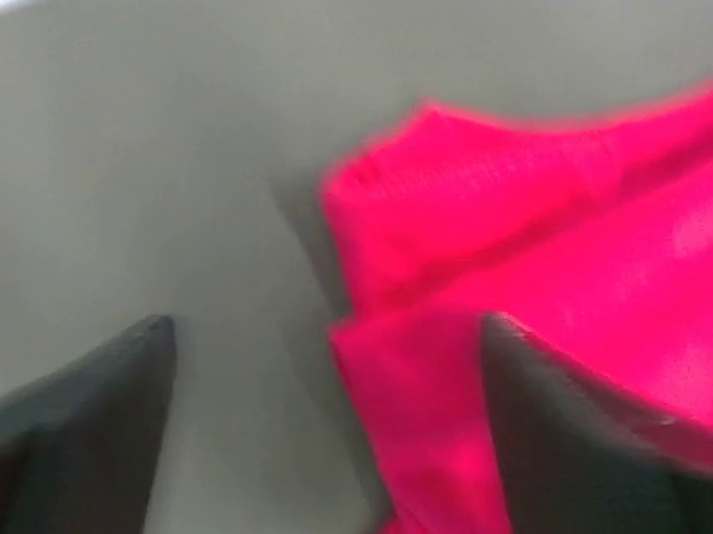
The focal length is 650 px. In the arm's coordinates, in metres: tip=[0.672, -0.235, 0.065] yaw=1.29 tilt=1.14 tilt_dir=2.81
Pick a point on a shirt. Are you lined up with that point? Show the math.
Shirt: at (611, 279)
Spot straight below the gripper: (315, 344)
Gap right in the image ≈ 0.070 m
Gap up in the image ≈ 0.013 m
Image right, in the arm's axes = (cos(yaw), sin(yaw)) = (cos(1.29), sin(1.29)) = (0.277, 0.961)
Image up, in the arm's axes = (-sin(yaw), cos(yaw)) = (-0.961, 0.277)
Move = gap right * image right + gap up * image up = 0.070 * (0.277, 0.961) + 0.013 * (-0.961, 0.277) = (0.007, 0.071) m
Target = tip + move = (0.672, -0.235) + (0.007, 0.071) = (0.679, -0.164) m
Length of the move = sqrt(0.007^2 + 0.071^2) = 0.071 m
Lined up (within 0.02 m)? 0.071 >= 0.02, so no
